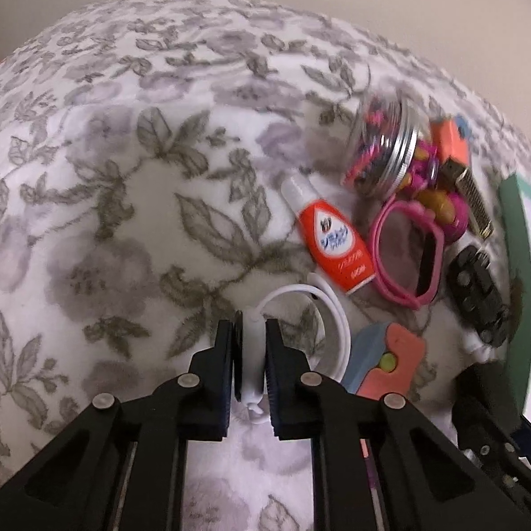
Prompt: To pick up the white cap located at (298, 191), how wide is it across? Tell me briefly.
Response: 1.9 cm

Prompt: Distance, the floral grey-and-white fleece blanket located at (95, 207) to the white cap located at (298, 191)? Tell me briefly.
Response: Close to 13.1 cm.

